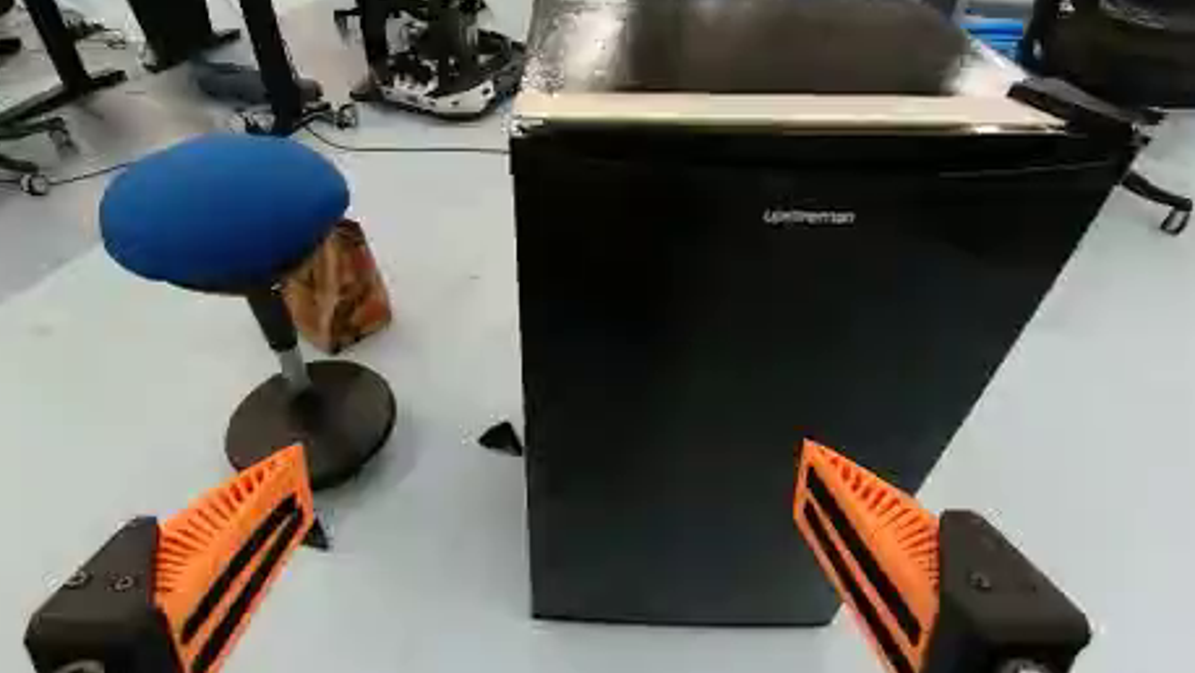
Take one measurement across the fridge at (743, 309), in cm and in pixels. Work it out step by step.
Real span ≈ 44.1 cm
Opposite edges: (521, 307), (1035, 313)
Span in the image = √((1035 - 521)² + (313 - 307)²) = 514 px
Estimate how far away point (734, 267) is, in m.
0.51
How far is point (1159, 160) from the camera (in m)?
2.10
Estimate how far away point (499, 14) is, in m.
3.49
